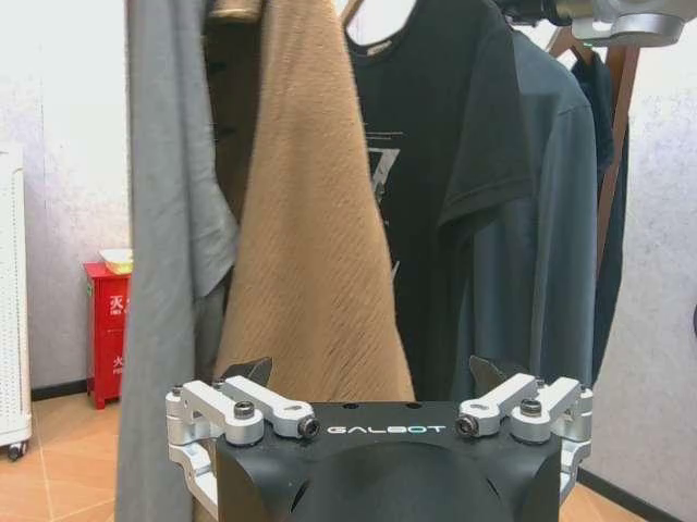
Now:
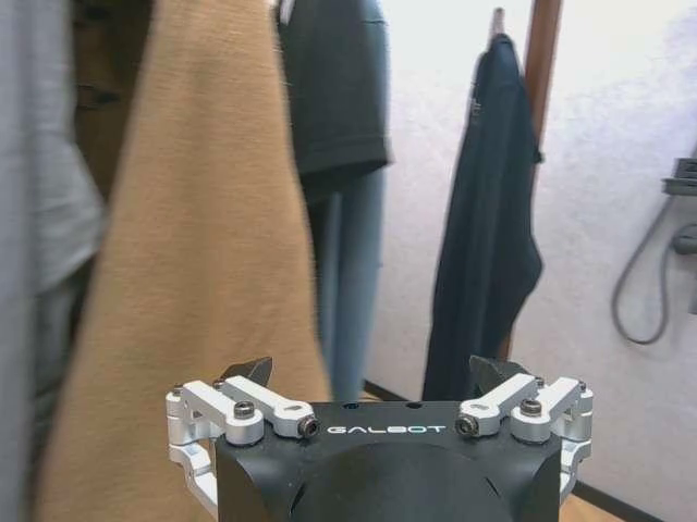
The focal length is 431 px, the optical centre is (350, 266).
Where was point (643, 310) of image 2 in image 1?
out of view
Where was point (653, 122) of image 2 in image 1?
out of view
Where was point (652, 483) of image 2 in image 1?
out of view
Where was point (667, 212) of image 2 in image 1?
out of view
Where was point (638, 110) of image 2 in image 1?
out of view
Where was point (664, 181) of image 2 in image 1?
out of view
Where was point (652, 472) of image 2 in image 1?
out of view
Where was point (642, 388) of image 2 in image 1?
out of view
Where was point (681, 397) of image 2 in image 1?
out of view
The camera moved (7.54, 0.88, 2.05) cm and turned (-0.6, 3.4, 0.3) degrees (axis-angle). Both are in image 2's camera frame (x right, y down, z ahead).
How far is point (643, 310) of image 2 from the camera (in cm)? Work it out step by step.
Match in image 1: out of view, so can't triangulate
Estimated depth: about 137.5 cm
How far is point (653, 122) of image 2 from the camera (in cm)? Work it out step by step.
Match in image 1: out of view, so can't triangulate
Estimated depth: about 131.8 cm
